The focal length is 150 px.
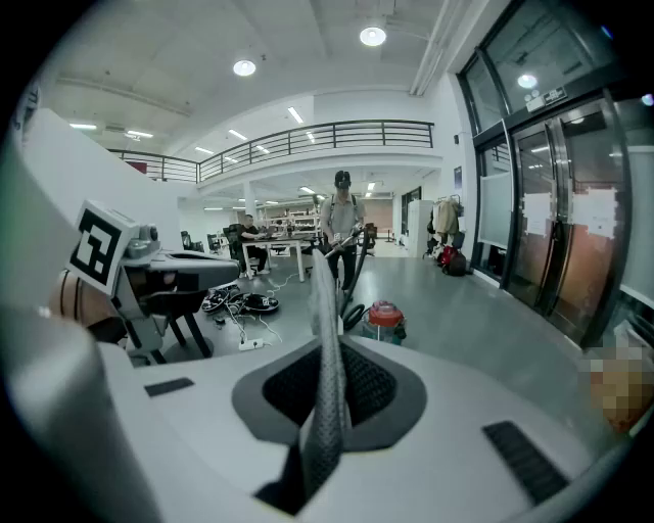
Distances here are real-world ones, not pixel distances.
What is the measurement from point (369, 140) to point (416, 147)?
1236 millimetres

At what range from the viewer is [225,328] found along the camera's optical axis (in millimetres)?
1435

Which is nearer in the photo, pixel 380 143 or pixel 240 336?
pixel 240 336

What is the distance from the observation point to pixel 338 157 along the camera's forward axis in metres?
3.540

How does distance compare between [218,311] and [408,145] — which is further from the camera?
[408,145]

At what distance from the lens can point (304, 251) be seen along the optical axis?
2.838 m

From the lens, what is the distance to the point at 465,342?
1052 millimetres

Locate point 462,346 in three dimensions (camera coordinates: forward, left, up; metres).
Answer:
(1.019, -1.151, -0.779)

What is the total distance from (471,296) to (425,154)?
343.3 cm

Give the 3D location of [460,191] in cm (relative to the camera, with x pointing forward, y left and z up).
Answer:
(252.9, -266.8, 142.8)

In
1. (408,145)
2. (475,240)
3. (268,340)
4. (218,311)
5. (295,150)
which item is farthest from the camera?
(295,150)

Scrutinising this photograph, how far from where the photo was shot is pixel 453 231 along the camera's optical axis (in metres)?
2.562

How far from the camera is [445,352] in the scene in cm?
100.9

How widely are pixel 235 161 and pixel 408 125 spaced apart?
5.499 metres

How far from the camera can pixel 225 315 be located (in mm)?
1656

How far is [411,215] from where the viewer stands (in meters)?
4.676

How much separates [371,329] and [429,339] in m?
0.693
